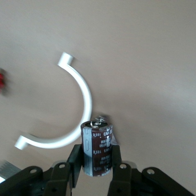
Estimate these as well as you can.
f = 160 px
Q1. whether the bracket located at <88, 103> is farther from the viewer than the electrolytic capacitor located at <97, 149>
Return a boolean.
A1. true

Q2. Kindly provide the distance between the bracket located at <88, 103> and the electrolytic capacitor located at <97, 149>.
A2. About 15.0 cm apart.

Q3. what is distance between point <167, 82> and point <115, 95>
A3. About 10.3 cm, straight-line.

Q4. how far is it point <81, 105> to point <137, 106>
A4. Roughly 11.0 cm.

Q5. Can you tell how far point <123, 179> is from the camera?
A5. That's 9.8 cm.

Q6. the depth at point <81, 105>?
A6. Its depth is about 30.9 cm.

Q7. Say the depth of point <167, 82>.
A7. Close to 29.9 cm.

